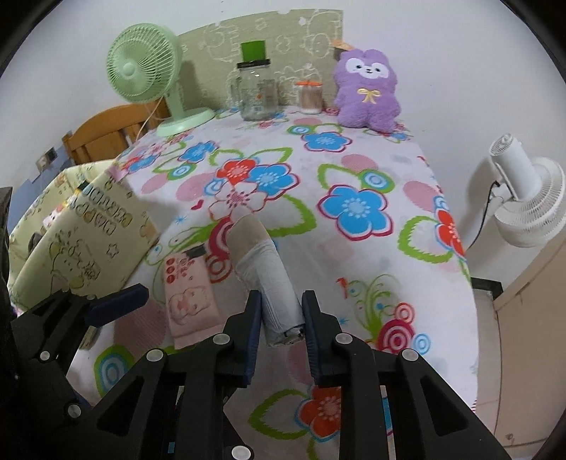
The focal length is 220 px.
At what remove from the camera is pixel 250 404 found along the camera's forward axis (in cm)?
10.9

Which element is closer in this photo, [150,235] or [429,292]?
[429,292]

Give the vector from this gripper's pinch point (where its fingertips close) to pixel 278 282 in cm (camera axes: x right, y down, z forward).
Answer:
(-0.3, -1.4, -1.0)

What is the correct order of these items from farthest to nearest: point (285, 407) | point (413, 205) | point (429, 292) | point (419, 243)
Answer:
point (413, 205) > point (419, 243) > point (429, 292) > point (285, 407)

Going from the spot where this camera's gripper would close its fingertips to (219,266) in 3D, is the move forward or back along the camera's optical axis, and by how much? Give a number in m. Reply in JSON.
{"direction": "forward", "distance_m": 0.052}

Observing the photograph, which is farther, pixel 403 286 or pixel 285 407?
pixel 403 286

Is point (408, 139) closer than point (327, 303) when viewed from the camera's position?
No

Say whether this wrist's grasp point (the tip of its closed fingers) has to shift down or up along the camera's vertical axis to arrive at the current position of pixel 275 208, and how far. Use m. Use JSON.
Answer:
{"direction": "up", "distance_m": 0.071}

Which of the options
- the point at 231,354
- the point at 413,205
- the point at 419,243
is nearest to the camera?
the point at 231,354

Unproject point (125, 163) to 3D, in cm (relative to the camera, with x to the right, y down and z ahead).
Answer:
(-35.9, -18.2, 38.2)

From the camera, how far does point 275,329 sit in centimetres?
10.5

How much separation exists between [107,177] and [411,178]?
34.4 centimetres

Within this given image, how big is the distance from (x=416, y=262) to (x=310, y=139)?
260 mm

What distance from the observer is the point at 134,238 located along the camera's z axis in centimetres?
17.5

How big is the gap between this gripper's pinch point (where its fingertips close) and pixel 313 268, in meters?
0.053

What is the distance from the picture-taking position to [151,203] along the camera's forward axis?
0.255 m

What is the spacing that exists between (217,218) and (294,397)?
18.1 centimetres

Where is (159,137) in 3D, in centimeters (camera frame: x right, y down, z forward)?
(-31.9, -27.4, 45.6)

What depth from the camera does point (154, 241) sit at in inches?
8.00

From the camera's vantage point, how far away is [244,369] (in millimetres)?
68

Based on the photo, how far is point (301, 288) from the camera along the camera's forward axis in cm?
16.2

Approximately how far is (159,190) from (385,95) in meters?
0.435

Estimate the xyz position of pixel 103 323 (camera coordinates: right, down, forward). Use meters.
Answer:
(-0.117, 0.053, 0.101)

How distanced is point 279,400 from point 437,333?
12.3cm

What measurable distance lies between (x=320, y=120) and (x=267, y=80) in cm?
14.1

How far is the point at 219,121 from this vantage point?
455 millimetres

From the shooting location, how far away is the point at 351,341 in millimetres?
75
